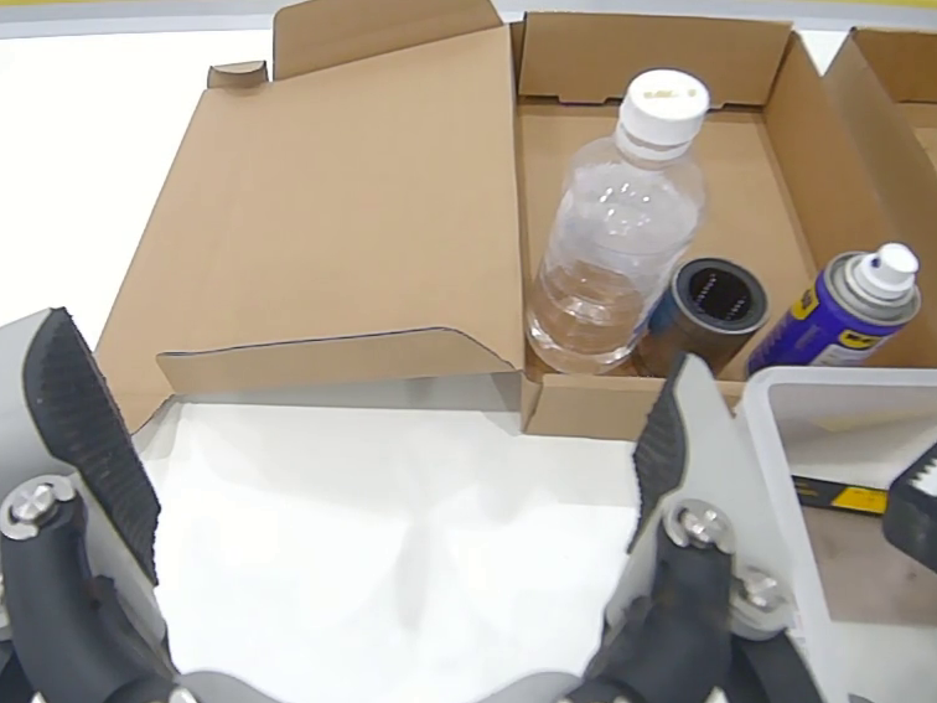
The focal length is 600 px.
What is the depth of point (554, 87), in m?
0.485
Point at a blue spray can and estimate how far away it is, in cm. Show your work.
Position in the image: (843, 314)
Edge pixels: (808, 289), (873, 354)
Size in the image = sqrt((873 - 808)**2 + (354 - 289)**2) = 92 px
Real size ~ 4.4 cm
Distance = focal length * real size / size in the image = 600 * 4.4 / 92 = 28.7 cm
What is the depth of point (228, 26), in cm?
205.2
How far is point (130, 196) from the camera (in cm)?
46.4
